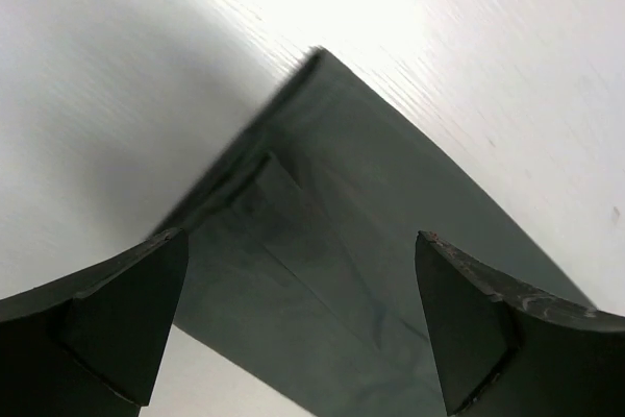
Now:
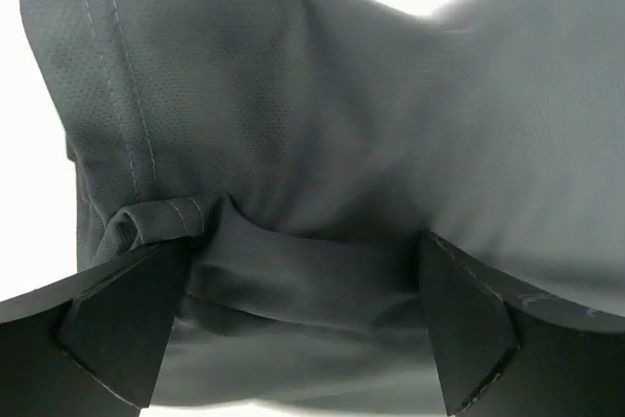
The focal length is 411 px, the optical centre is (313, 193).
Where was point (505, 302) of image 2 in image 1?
on the gripper
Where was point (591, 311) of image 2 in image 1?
on the gripper
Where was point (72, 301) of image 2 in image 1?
on the gripper
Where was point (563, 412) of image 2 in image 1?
on the gripper
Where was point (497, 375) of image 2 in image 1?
on the gripper
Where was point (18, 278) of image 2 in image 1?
hidden
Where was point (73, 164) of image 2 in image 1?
hidden
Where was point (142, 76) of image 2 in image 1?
hidden
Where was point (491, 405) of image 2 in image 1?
on the gripper
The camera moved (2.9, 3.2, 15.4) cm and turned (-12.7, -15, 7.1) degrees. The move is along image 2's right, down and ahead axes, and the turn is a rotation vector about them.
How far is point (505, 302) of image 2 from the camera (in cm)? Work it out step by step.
Match in image 1: it moves with the camera, so can't triangulate
Estimated depth ≈ 8.1 cm
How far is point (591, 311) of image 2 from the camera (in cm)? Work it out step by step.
Match in image 1: it moves with the camera, so can't triangulate
Estimated depth ≈ 7.7 cm
